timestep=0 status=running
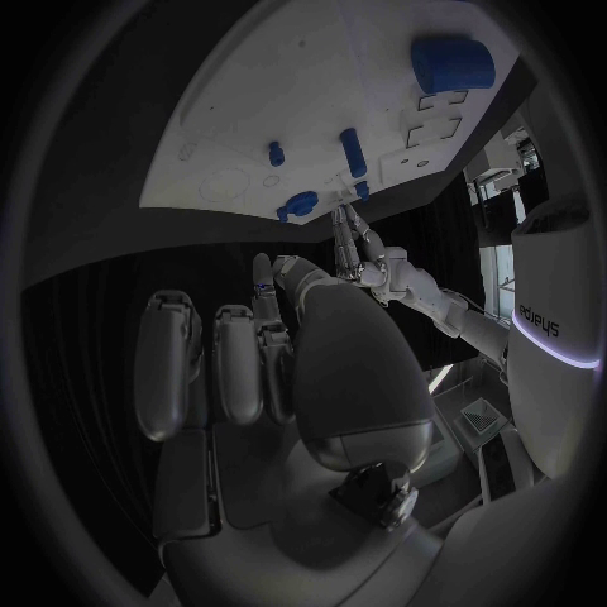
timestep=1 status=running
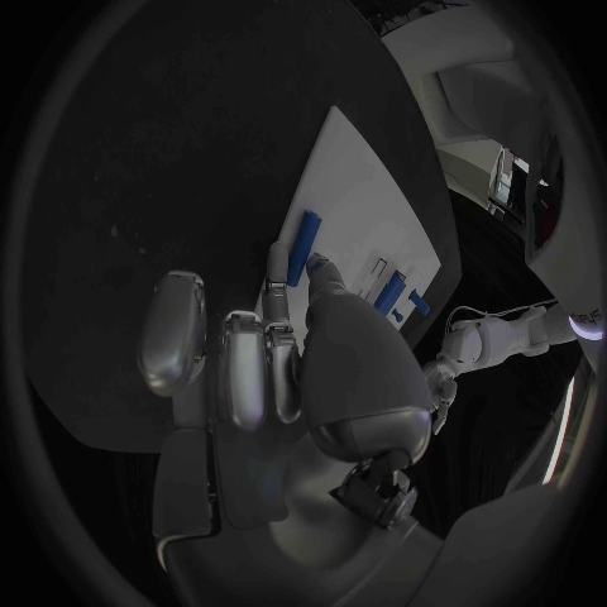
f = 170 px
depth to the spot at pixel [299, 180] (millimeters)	113
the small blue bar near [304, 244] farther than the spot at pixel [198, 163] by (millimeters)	44
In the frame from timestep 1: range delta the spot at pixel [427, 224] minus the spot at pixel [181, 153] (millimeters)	140
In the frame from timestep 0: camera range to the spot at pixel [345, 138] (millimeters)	128
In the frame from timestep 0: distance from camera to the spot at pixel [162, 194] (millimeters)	133
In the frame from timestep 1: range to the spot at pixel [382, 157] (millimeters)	126
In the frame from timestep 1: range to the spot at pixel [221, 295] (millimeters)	134
